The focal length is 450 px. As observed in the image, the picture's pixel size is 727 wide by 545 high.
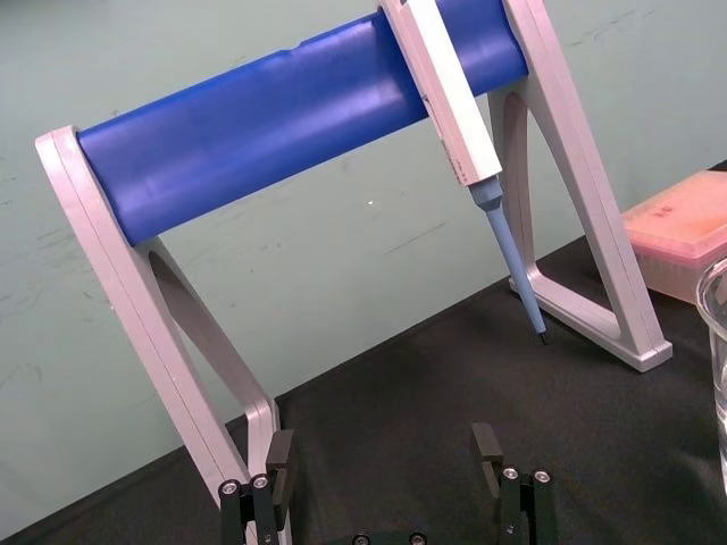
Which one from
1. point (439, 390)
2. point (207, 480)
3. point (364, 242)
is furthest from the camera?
point (364, 242)

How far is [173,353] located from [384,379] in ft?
0.600

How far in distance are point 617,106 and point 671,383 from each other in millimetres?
646

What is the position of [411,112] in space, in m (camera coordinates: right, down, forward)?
(0.026, -0.095, 0.267)

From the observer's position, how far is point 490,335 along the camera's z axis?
0.377 metres

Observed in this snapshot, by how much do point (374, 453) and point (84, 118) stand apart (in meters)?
0.542

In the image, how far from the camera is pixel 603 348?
0.308 metres

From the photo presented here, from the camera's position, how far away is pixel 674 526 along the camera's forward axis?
19.8 cm

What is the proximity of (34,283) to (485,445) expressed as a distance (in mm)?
653

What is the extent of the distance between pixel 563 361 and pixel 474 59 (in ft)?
0.689

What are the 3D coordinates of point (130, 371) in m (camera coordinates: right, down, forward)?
(-0.352, 0.147, 0.664)

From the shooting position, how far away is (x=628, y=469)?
0.230 m

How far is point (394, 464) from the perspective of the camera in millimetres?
301

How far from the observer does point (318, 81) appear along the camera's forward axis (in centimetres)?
26.2

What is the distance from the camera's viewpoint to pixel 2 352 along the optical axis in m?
0.619

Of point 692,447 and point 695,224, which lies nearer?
point 692,447

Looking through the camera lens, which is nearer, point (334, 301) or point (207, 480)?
point (207, 480)

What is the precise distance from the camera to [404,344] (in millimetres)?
413

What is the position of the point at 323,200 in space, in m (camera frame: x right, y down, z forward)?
(-0.064, -0.106, 0.659)

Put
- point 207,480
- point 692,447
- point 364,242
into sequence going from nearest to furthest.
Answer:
point 692,447 → point 207,480 → point 364,242

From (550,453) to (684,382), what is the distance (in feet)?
0.295

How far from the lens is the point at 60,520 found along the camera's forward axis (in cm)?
38.0

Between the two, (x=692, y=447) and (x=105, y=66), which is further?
(x=105, y=66)
